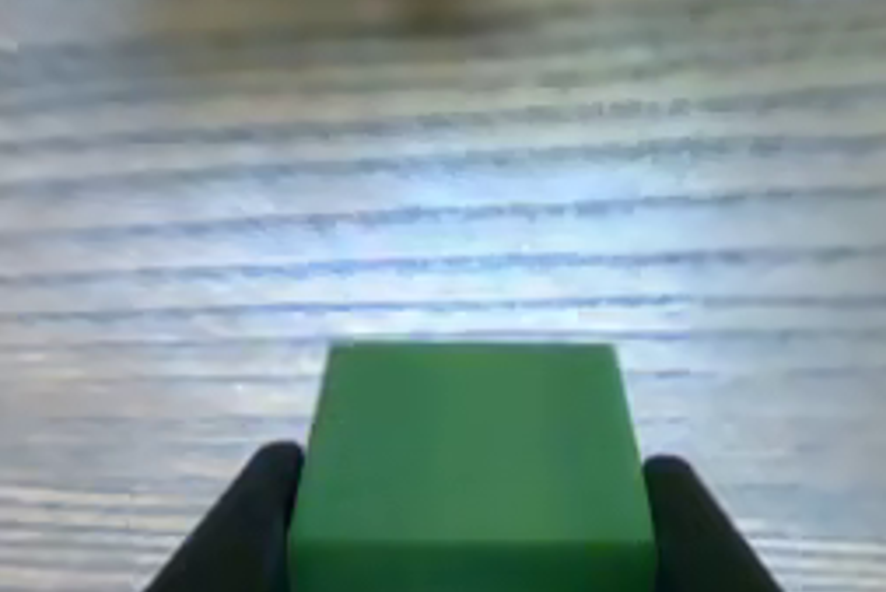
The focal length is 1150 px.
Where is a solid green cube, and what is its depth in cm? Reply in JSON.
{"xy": [471, 541], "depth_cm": 8.0}
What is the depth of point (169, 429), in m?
0.195
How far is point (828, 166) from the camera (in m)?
0.172
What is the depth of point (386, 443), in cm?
9.0
